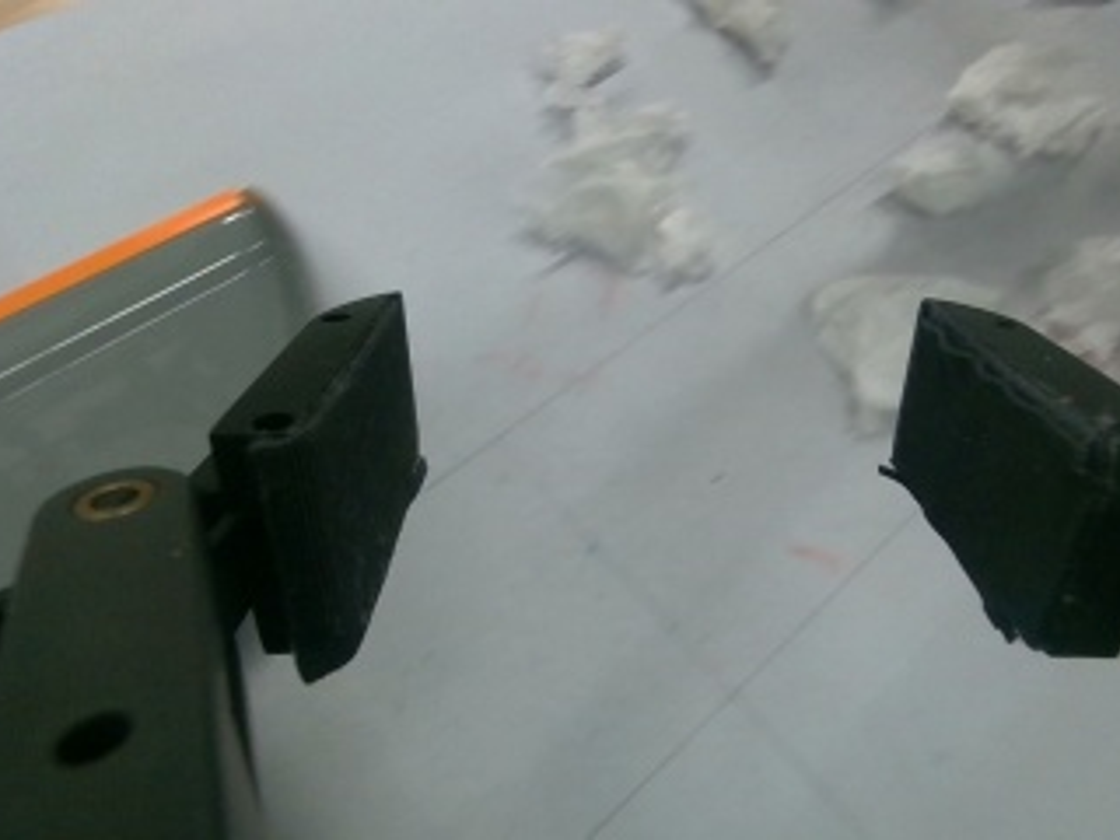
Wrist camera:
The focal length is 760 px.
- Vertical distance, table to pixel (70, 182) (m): 0.000
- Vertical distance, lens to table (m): 0.190
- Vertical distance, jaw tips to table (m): 0.099
